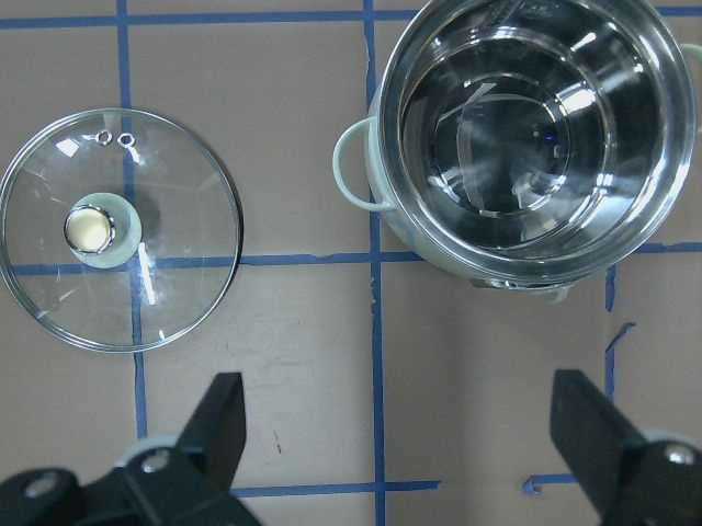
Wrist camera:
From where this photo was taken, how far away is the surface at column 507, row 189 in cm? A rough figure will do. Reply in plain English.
47 centimeters from the camera.
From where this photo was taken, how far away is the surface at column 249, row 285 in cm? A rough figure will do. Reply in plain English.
51 centimeters from the camera.
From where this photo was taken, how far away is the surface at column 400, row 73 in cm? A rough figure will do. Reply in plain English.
37 centimeters from the camera.
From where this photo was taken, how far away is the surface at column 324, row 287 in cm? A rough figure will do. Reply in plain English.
51 centimeters from the camera.
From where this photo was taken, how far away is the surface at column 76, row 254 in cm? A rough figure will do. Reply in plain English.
47 centimeters from the camera.
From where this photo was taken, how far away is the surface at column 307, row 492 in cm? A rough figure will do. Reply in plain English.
52 centimeters from the camera.
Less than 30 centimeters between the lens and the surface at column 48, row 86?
nope
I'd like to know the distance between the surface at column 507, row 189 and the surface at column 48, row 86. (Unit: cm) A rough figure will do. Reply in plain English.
Roughly 44 centimeters.
